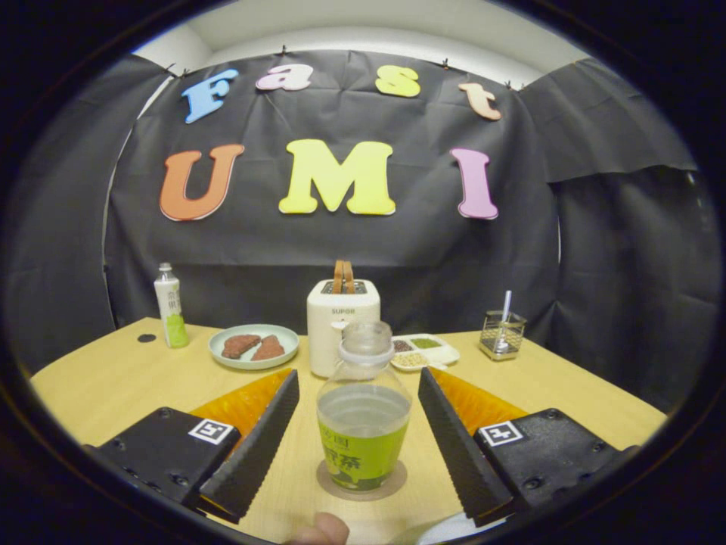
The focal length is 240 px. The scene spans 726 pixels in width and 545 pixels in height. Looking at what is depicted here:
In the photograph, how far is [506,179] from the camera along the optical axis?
2.438 feet

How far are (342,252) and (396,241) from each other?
16.0 cm

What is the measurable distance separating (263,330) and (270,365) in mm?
166

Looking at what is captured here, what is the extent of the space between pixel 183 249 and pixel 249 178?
1.045 ft

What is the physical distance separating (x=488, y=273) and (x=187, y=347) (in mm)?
904

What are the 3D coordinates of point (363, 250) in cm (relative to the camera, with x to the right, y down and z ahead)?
(0.1, -7.1, 67.7)

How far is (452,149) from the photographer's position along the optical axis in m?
0.715

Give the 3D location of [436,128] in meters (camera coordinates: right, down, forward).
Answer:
(0.268, -0.609, 0.714)

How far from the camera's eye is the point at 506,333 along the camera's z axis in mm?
443

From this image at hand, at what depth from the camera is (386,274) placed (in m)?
0.687

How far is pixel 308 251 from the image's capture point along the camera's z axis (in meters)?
0.655

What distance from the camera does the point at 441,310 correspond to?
0.717 m

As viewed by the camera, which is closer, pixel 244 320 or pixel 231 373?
pixel 231 373

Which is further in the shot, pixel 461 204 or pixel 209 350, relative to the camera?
pixel 461 204

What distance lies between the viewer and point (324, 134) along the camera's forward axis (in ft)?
2.176

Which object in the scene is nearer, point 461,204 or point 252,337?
point 252,337

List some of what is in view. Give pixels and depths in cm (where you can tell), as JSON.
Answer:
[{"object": "wooden table", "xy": [100, 386]}, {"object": "toaster", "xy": [332, 318], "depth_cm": 36.0}, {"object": "clear bottle", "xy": [364, 409]}, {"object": "tan coaster", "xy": [395, 478]}, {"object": "pale green plate", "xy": [218, 354], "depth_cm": 39.3}]

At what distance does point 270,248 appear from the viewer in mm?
637
